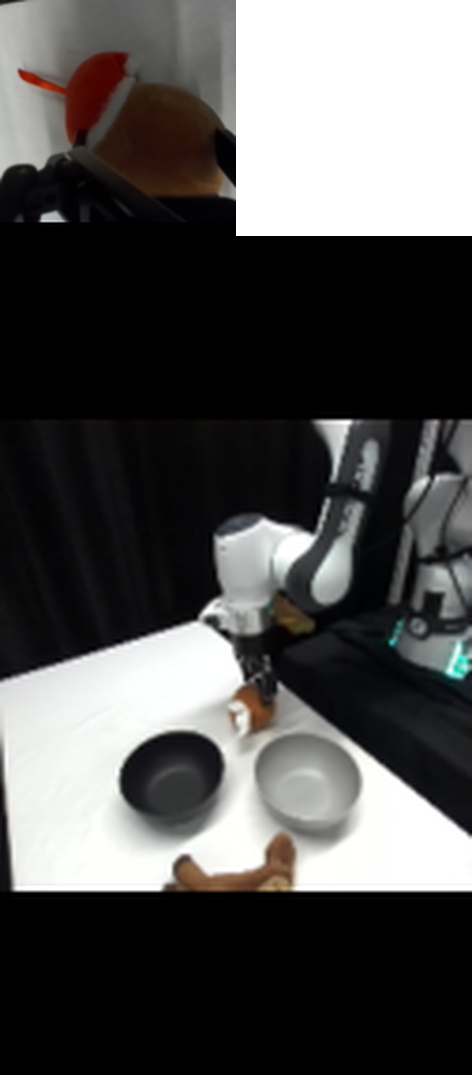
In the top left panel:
What's the camera depth reading for the potato near 157,129 (cm)? Answer in a sentence.
The camera is 14.7 cm from the potato near 157,129.
What's the distance from my viewpoint to point 8,65 (cm)? Tell me briefly.
About 19.5 cm from the camera.
Would you say point 90,114 or point 223,20 is farther from the camera? Answer in a sentence.
Point 223,20 lies farther out.
For this image, determine the depth of point 164,123. [cm] Tell me briefly.
Roughly 14.7 cm.
